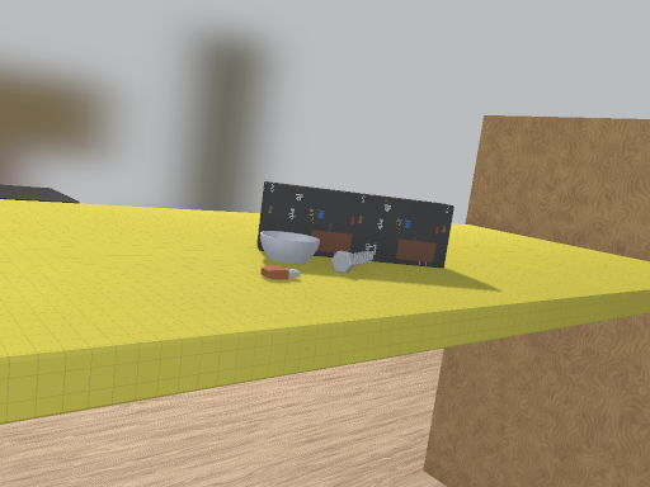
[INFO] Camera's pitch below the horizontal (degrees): 8 deg
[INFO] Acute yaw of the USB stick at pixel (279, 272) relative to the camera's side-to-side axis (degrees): 32 deg
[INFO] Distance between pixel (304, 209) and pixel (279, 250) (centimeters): 7 cm
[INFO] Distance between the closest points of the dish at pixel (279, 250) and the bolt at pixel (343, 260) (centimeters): 2 cm
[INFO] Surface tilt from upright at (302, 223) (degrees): 0 deg
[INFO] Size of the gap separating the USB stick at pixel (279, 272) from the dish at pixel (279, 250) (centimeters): 5 cm
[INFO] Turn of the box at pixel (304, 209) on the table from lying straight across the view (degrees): 12 deg
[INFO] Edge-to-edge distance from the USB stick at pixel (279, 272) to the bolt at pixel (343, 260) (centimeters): 6 cm
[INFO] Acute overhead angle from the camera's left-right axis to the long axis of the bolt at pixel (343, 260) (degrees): 62 deg
